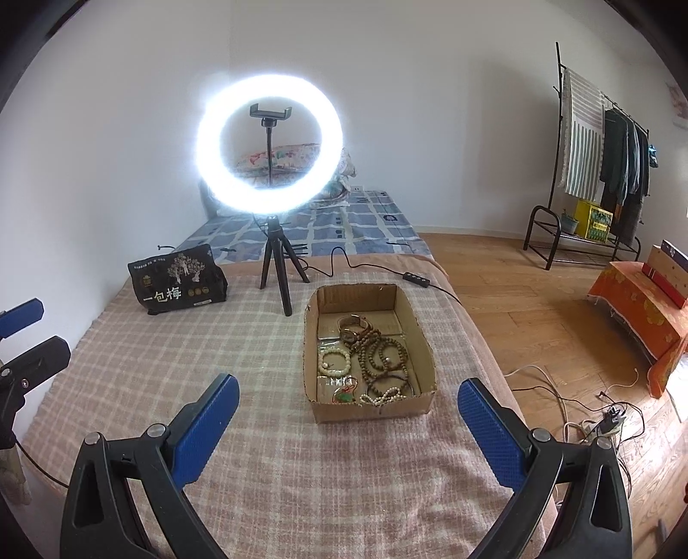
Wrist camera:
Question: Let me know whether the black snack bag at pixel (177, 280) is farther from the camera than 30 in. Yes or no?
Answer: no

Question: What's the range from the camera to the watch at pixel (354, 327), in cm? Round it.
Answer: 49

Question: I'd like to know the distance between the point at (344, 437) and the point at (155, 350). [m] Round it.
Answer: 0.42

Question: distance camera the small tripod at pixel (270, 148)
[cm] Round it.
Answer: 40

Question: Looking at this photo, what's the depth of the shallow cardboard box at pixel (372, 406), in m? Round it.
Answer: 0.30

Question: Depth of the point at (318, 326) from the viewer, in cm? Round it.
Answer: 50

